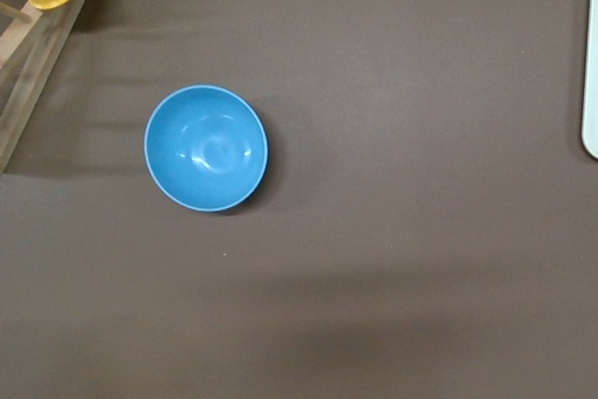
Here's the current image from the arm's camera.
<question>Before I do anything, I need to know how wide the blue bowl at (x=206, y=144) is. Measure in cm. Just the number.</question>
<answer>13.0</answer>
